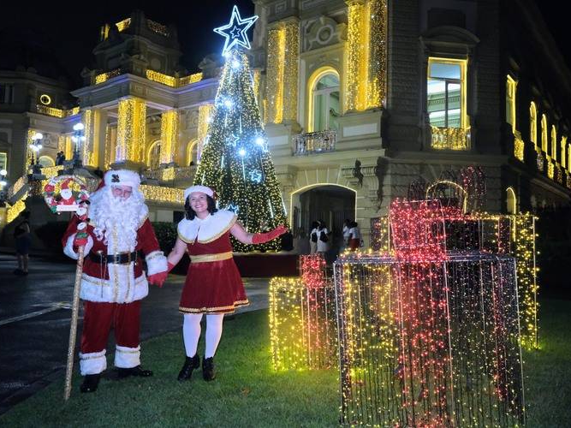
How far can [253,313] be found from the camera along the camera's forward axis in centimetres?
900

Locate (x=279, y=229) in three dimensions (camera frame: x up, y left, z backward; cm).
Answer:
(-17, 6, -538)

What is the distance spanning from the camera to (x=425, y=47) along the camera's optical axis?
53.6 ft

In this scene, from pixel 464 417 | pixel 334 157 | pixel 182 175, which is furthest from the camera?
pixel 182 175

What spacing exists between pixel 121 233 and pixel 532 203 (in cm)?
1983

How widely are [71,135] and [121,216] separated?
37.6 metres

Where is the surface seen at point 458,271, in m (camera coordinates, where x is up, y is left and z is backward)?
(-0.68, -2.04, -5.94)

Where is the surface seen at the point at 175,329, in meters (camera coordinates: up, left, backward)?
(-1.79, 1.69, -7.79)

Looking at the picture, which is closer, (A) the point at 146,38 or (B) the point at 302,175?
(B) the point at 302,175

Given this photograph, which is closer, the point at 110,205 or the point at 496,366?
the point at 496,366

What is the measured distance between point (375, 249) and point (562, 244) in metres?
8.58

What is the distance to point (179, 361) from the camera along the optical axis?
229 inches

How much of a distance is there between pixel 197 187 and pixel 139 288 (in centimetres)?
118

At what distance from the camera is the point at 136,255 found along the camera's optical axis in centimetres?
514

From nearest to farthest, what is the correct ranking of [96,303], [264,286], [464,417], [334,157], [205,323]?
1. [464,417]
2. [96,303]
3. [205,323]
4. [264,286]
5. [334,157]

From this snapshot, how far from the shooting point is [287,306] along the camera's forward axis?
616cm

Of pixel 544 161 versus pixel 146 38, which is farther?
pixel 146 38

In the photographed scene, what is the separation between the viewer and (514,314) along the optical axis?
442 cm

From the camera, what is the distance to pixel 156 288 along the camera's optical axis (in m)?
12.3

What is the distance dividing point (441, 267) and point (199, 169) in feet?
37.0

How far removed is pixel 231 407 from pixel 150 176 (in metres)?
26.5

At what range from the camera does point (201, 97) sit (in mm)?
29545

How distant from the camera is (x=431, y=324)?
13.2ft
